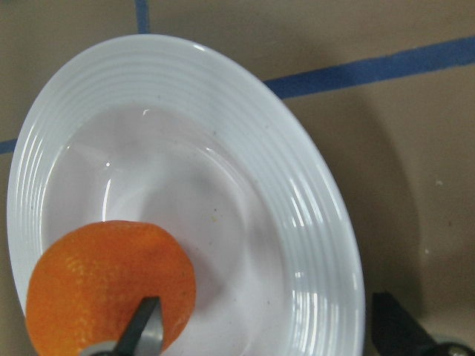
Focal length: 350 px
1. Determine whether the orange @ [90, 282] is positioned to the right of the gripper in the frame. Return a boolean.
False
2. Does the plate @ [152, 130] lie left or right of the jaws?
left
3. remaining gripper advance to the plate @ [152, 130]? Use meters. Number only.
0.020
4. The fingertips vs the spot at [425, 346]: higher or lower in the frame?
Higher
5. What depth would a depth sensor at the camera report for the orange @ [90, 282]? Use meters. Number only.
0.137
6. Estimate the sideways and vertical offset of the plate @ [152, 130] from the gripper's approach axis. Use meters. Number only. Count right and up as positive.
-0.055, 0.080
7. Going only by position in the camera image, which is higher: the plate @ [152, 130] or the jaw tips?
The plate @ [152, 130]
